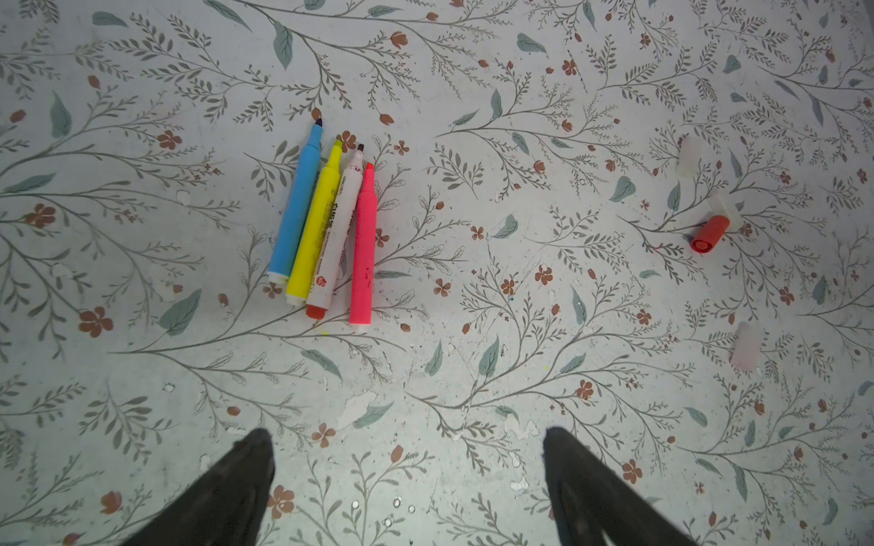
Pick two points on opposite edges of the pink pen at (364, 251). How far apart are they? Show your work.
Physical size ≈ 11.9 cm
Edge pixels: (359, 328), (370, 163)
Size in the image = √((370 - 359)² + (328 - 163)²) = 165 px
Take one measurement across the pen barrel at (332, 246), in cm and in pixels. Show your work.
Physical size ≈ 10.1 cm
Edge pixels: (316, 306), (354, 167)
Size in the image = √((354 - 316)² + (306 - 167)²) = 144 px
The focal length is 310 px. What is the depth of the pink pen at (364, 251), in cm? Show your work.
Distance from the camera = focal length × physical size / size in the image = 310 × 11.9 / 165 = 22.4 cm
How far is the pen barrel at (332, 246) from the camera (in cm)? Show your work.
Distance from the camera = focal length × physical size / size in the image = 310 × 10.1 / 144 = 21.7 cm
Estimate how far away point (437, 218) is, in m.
0.256
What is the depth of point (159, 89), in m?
0.229
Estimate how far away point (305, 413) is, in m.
0.216
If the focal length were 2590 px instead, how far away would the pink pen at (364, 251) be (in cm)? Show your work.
Distance from the camera = focal length × physical size / size in the image = 2590 × 11.9 / 165 = 186.8 cm
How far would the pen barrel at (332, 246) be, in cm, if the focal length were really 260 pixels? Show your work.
Distance from the camera = focal length × physical size / size in the image = 260 × 10.1 / 144 = 18.2 cm
